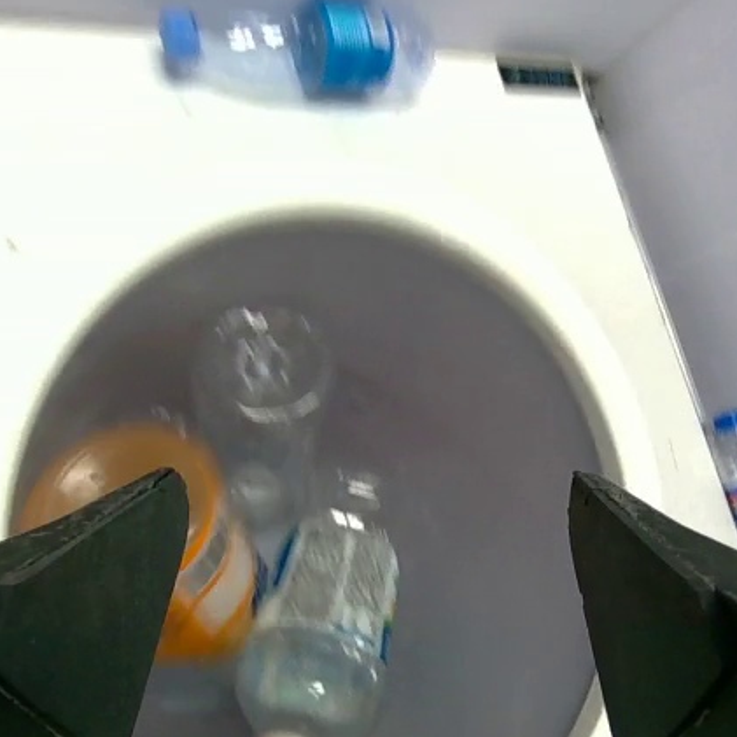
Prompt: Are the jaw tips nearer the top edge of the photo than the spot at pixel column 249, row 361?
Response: No.

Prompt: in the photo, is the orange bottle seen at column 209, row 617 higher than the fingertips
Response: No.

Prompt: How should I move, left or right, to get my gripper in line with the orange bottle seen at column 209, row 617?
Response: Left.

